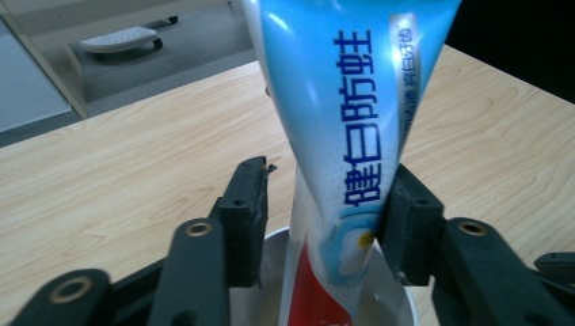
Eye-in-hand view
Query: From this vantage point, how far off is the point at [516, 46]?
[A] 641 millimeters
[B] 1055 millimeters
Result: B
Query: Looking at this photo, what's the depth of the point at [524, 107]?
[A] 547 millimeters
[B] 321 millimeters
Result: B
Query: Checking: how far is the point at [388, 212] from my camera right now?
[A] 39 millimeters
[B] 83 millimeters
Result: B
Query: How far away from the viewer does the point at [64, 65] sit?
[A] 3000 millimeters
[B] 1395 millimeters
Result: B
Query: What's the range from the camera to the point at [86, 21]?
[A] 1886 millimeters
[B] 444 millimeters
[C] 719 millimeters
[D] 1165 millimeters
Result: D
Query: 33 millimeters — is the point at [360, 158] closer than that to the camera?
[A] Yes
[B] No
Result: B
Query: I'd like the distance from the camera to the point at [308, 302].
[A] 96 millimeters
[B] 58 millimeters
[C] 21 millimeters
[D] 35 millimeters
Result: A
